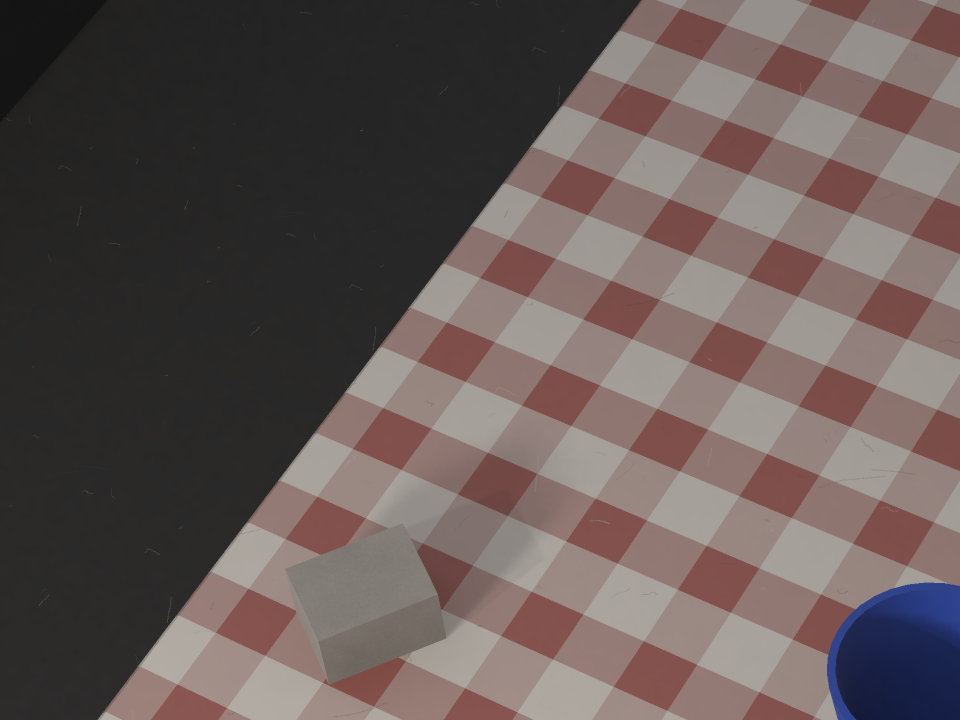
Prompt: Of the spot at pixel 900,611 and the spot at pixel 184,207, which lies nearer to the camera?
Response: The spot at pixel 900,611.

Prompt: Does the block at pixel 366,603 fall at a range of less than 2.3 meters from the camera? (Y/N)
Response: Y.

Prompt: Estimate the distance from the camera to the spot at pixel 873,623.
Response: 1.18 meters.

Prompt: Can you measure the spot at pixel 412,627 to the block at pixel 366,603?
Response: 0.02 meters.

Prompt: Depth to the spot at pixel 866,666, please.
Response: 1.19 meters.

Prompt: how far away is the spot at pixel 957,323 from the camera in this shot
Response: 1.36 meters.

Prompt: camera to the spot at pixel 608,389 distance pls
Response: 1.35 meters.

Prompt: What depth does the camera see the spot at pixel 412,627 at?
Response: 1.27 meters.

